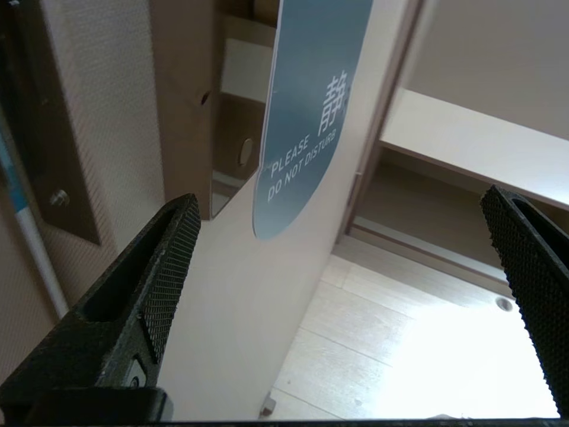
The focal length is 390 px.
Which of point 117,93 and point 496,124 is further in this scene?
point 496,124

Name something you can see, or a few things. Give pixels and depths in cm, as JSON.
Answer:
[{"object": "sign", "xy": [301, 124], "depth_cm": 15.3}]

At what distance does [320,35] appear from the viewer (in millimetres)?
134

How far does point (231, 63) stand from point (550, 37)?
1498 mm

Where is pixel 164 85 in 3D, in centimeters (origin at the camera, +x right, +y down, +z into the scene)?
(-4.2, -4.5, 13.9)

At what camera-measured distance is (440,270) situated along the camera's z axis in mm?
1318

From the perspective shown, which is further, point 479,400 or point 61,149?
point 479,400

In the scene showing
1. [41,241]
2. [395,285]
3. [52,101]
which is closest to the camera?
[52,101]

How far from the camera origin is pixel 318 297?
118.8 centimetres

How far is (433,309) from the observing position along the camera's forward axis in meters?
1.20

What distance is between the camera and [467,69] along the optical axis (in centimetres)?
137.6

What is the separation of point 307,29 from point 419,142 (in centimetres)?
115.6

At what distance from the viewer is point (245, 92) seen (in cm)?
15.8

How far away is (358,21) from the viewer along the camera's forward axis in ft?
0.54

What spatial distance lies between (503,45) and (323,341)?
1.16 m

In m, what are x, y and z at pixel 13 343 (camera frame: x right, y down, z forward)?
(-0.104, 0.050, 0.154)

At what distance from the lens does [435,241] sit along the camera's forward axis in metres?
1.35

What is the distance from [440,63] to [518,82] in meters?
0.28
